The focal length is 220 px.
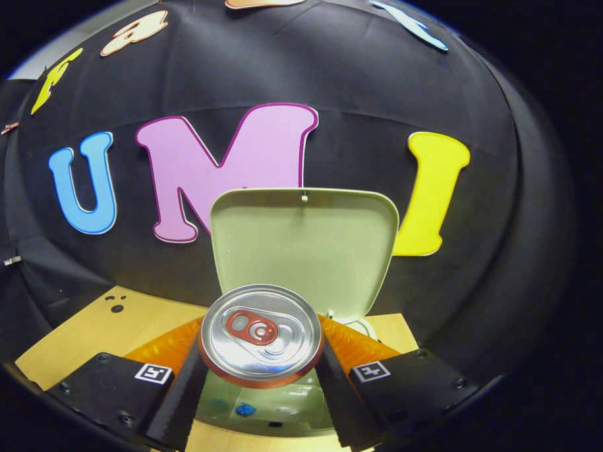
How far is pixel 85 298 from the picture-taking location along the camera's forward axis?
0.51 m

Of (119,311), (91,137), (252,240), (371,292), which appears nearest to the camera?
(252,240)

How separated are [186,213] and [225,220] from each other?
24.4 centimetres

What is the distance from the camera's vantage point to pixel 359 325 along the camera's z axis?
0.779 feet

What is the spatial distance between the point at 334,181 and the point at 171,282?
0.53 m

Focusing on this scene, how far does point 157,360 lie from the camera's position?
0.06 meters

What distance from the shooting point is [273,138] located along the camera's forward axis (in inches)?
12.59

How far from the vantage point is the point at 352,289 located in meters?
0.23

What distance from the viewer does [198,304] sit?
0.58m

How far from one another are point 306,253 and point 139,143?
403 mm

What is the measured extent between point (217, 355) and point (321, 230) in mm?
148

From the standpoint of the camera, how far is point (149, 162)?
0.33m

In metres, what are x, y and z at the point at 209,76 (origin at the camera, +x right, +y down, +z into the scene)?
(-0.143, -0.306, 0.262)

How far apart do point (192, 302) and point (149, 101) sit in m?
0.64

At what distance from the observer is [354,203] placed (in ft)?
0.61

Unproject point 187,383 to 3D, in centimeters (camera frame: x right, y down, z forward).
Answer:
(-4.1, 7.4, 5.3)

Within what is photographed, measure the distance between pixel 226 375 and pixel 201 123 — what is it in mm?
393

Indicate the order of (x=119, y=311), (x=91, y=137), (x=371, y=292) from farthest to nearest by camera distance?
(x=119, y=311), (x=91, y=137), (x=371, y=292)

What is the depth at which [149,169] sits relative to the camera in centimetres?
33.4

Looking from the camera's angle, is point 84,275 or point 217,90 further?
point 84,275

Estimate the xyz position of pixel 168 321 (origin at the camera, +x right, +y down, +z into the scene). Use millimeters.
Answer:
(-403, 348, 508)

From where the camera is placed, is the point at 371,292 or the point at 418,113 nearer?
the point at 371,292

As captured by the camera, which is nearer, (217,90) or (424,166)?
(217,90)
